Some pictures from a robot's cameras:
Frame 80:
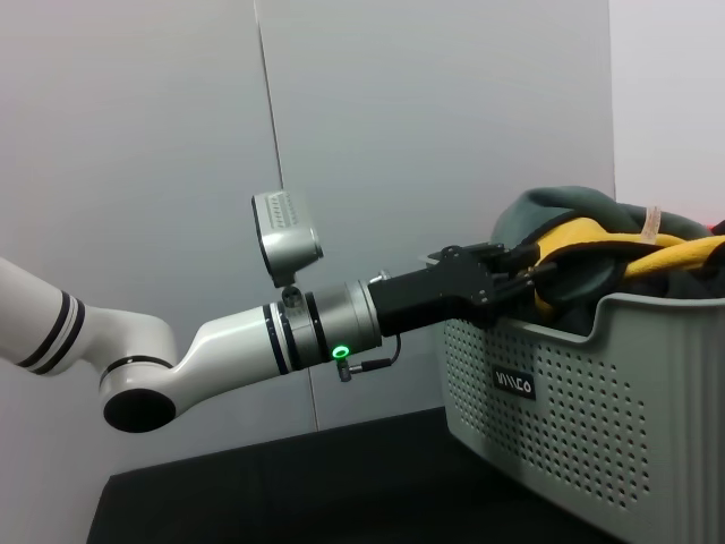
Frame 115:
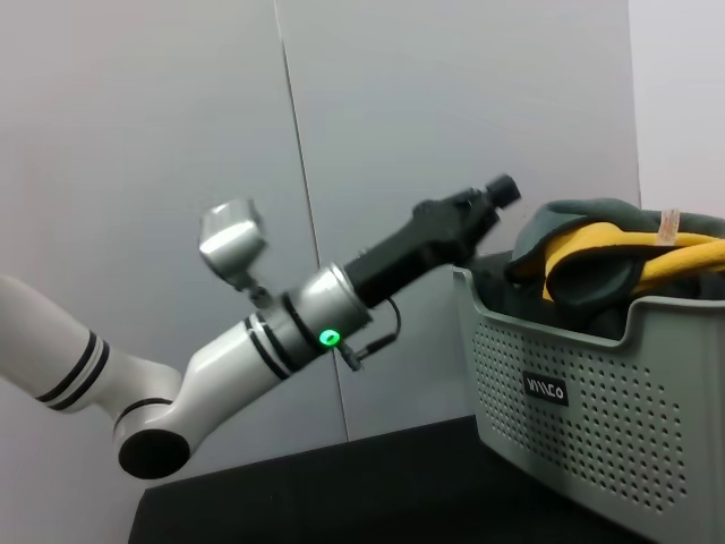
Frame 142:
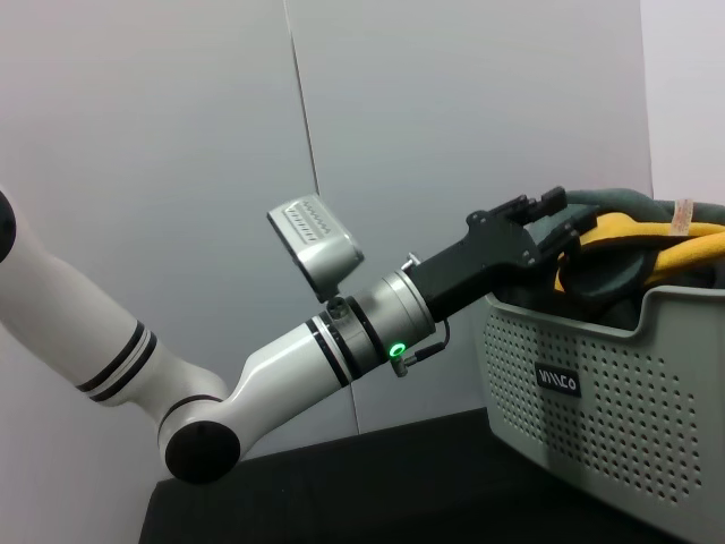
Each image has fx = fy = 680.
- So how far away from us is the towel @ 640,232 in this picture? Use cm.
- Approx. 49.3cm
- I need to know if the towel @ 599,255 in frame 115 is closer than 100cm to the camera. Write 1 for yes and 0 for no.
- 1
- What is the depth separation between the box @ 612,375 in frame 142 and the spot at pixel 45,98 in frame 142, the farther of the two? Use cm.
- Approx. 15.1cm
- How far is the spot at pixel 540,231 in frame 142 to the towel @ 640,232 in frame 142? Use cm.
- Approx. 7.0cm
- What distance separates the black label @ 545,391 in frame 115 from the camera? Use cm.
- Approx. 56.6cm
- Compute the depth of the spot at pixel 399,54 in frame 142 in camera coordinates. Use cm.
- Approx. 71.4cm
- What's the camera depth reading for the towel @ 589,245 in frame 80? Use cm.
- Approx. 50.4cm
